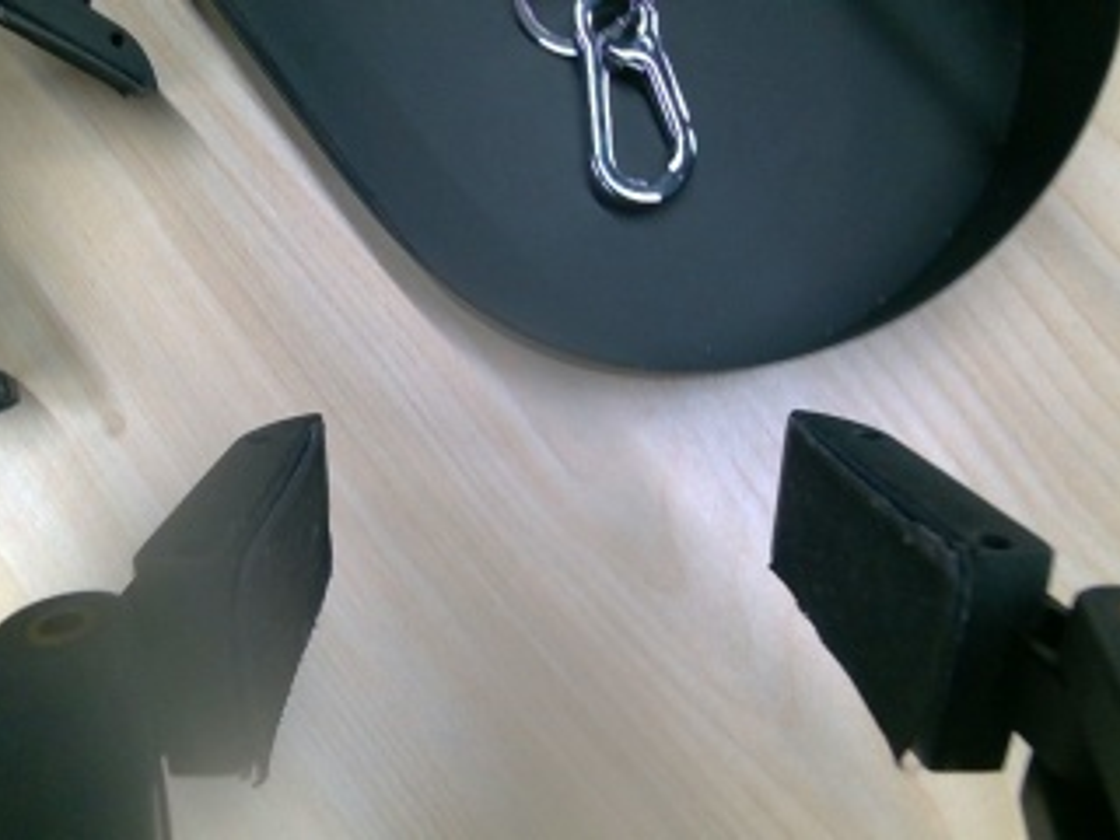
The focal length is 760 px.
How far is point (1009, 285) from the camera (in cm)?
16.7
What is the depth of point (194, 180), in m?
0.18
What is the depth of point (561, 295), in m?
0.17
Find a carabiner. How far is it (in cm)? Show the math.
Position in the image: (617, 43)
Edges: (588, 106), (681, 95)
Size in pixels = √((681 − 588)² + (106 − 95)²) = 94 px
Actual size ≈ 2.1 cm
Depth = focal length × actual size / size in pixels = 760 × 2.1 / 94 = 17.0 cm
